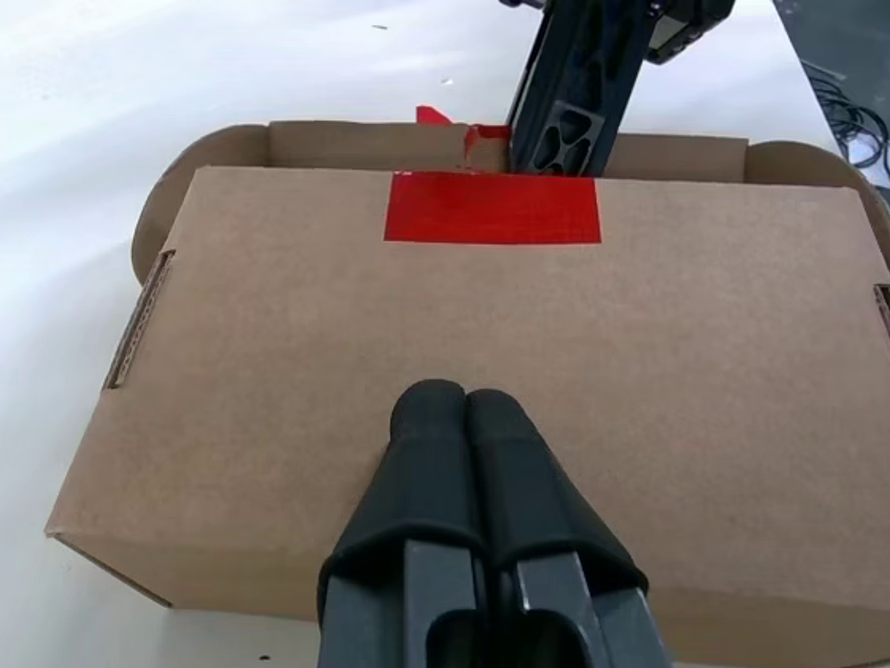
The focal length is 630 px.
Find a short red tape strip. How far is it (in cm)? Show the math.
Location: (491, 208)
Edges: (390, 206), (599, 212)
Span in pixels = √((599 − 390)² + (212 − 206)²) = 209 px
Physical span ≈ 4.3 cm
Depth = focal length × physical span / span in pixels = 630 × 4.3 / 209 = 13.0 cm
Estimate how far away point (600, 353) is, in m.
0.109
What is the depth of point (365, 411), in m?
0.105
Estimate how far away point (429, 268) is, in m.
0.122
